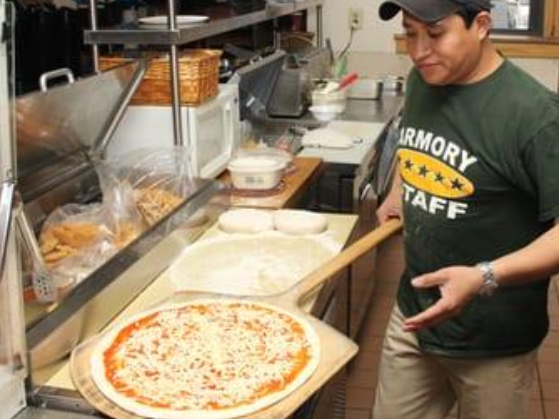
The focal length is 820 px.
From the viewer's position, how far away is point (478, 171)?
1664 mm

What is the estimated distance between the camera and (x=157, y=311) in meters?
1.86

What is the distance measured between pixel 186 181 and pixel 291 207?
0.39 meters

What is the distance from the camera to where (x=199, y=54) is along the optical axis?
2.69m

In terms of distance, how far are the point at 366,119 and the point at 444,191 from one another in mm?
2273

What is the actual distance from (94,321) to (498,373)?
2.87 feet

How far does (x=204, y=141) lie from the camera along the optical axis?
271cm

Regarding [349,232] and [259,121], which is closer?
[349,232]

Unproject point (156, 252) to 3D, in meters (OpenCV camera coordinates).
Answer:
(-0.31, 0.11, 2.13)

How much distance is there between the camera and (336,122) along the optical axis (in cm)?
386

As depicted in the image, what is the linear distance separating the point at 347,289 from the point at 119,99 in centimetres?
101

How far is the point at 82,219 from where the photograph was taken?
2.22 m

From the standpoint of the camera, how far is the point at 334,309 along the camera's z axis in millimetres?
2407

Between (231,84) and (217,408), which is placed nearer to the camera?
(217,408)

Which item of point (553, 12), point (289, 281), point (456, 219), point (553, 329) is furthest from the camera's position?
point (553, 12)

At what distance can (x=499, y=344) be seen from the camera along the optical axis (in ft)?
5.73

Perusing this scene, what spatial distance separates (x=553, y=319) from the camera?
3632 mm

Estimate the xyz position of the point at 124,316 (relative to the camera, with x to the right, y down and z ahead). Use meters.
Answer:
(-0.35, 0.24, 1.89)

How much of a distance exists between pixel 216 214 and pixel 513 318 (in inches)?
43.9

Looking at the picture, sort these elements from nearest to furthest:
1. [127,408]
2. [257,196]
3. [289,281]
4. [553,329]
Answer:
[127,408], [289,281], [257,196], [553,329]

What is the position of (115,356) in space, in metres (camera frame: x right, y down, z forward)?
(-0.32, 0.28, 1.64)

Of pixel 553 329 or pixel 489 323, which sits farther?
pixel 553 329

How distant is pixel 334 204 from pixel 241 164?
62cm
